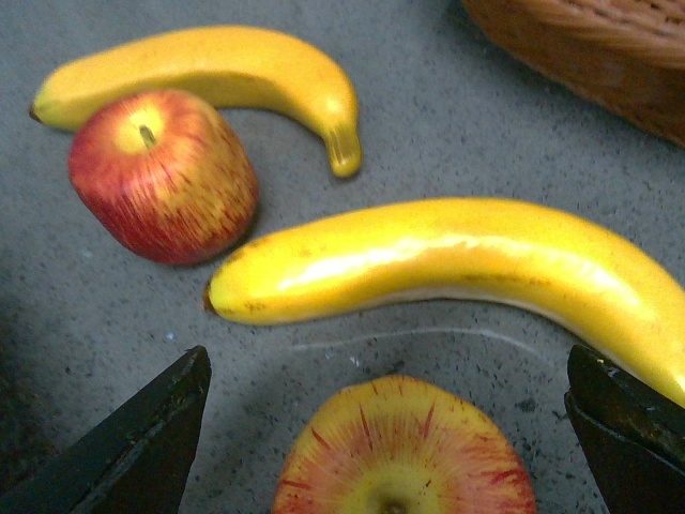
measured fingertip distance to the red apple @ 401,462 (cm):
2.6
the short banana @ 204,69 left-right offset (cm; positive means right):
-8.1
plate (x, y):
no plate visible
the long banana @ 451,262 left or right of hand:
right
